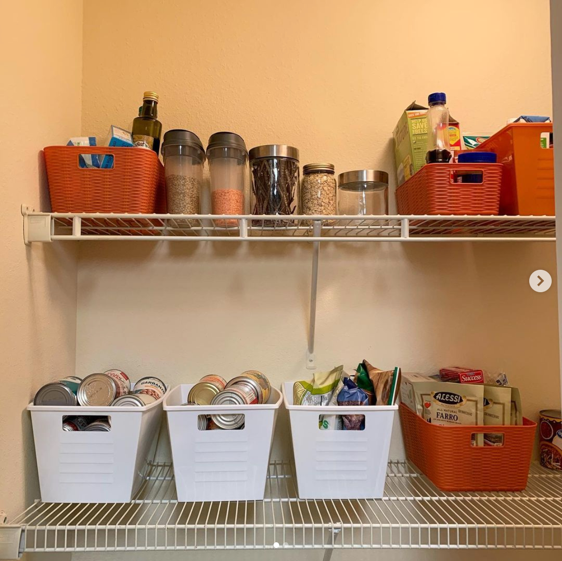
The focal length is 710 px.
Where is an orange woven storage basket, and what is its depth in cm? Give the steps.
Location: (466, 457)
Endpoints: (404, 442), (528, 465)
Size in the image = √((528 − 404)² + (465 − 442)²) = 126 px
Physical size ≈ 25.3 cm
Depth = focal length × physical size / size in the image = 710 × 25.3 / 126 = 142.6 cm
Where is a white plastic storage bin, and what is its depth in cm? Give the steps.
Location: (93, 453)
Endpoints: (37, 464), (155, 440)
Size in the image = √((155 − 37)² + (464 − 440)²) = 120 px
Physical size ≈ 22.9 cm
Depth = focal length × physical size / size in the image = 710 × 22.9 / 120 = 135.5 cm
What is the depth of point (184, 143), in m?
1.451
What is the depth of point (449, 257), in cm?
165.3
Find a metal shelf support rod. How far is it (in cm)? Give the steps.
Location: (313, 297)
Endpoints: (309, 369), (317, 220)
Size in the image = √((317 − 309)² + (369 − 220)²) = 149 px
Physical size ≈ 33.2 cm
Depth = focal length × physical size / size in the image = 710 × 33.2 / 149 = 158.2 cm
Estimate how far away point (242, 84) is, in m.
1.650
